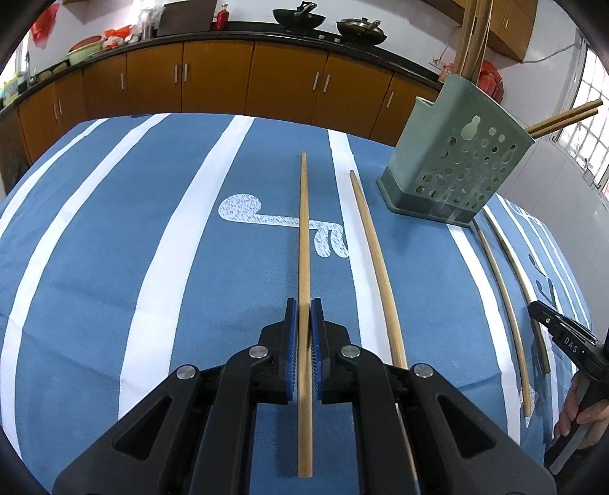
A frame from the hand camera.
How far does the camera sit from the green holder at (x=456, y=152)? approximately 160 mm
what is distance of the blue striped cloth at (x=113, y=248) to the camera approximately 125 mm
Can you estimate how far the blue striped cloth at (x=113, y=248) is from the green holder at (x=456, y=152)? approximately 280 mm
Please estimate how far the spot at pixel (x=259, y=208) lies from the spot at pixel (x=498, y=291). approximately 253 mm
How far off is the spot at pixel (x=328, y=392) from whoever took this picture? approximately 60 mm
Range to the spot at pixel (x=404, y=332)? approximately 136 mm
